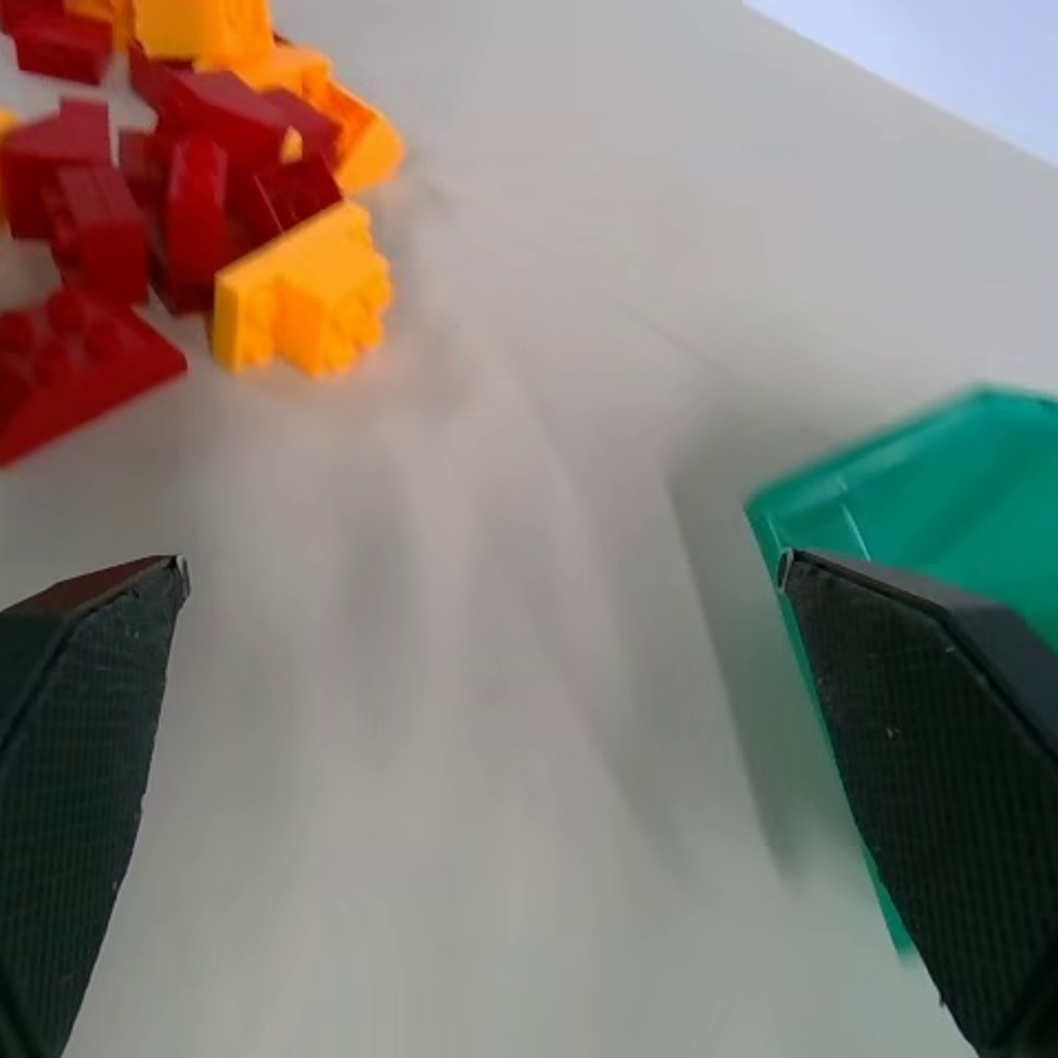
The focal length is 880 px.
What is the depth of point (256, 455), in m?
0.243
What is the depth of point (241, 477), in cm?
23.7
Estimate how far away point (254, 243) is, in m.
0.269
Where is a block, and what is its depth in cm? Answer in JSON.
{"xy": [71, 358], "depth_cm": 22.6}
